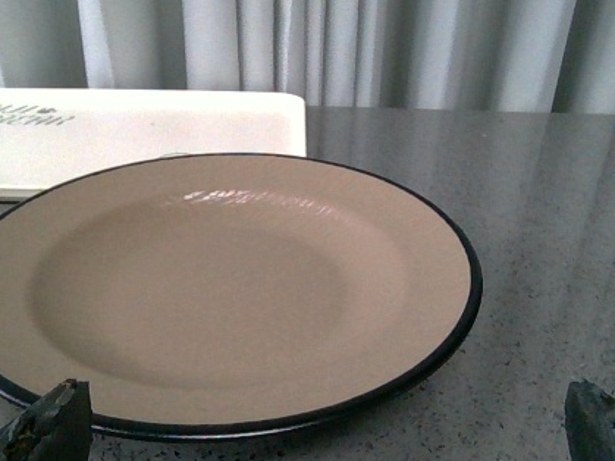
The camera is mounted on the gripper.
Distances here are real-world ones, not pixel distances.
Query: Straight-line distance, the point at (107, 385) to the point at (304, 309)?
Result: Around 10.7 cm.
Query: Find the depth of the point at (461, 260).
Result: Roughly 25.4 cm from the viewpoint.
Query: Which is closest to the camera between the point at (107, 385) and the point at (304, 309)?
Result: The point at (107, 385) is nearer.
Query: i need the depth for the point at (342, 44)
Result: Roughly 63.3 cm from the viewpoint.
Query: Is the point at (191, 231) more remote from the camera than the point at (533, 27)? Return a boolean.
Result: False
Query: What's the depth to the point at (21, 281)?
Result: The camera is 24.7 cm from the point at (21, 281).
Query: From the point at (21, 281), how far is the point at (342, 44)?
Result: That's roughly 47.2 cm.
